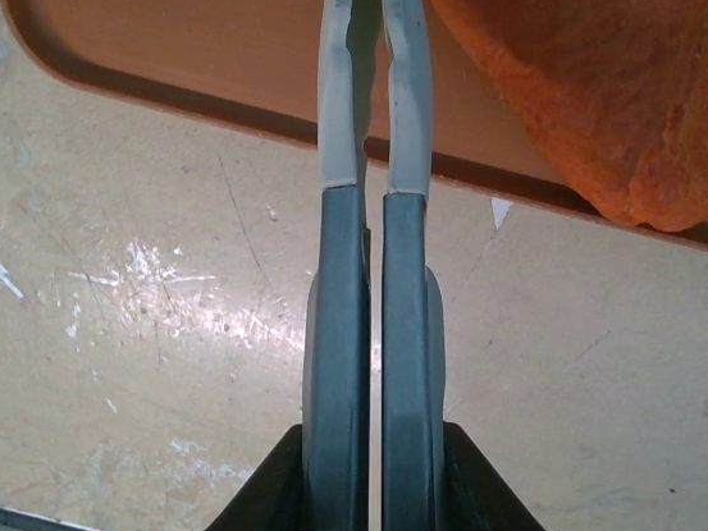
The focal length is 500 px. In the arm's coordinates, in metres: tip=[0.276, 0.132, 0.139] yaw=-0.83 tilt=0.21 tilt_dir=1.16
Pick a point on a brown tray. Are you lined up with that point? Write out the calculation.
Brown tray: pixel (188, 39)
Going straight down, the gripper lands at: (375, 449)
Offset right in the image ≈ -0.085 m
Offset up in the image ≈ 0.094 m
Image right, in the arm's axes = (cos(yaw), sin(yaw)) = (cos(-0.83), sin(-0.83)) = (0.675, -0.738)
Image up, in the arm's axes = (-sin(yaw), cos(yaw)) = (0.738, 0.675)
Move = offset right × image right + offset up × image up = -0.085 × (0.675, -0.738) + 0.094 × (0.738, 0.675) = (0.012, 0.126) m
Goal = tip + move = (0.276, 0.132) + (0.012, 0.126) = (0.288, 0.258) m
Length of the move = √(0.012² + 0.126²) = 0.127 m
Lined up (within 0.02 m)? 0.127 ≥ 0.02, so no
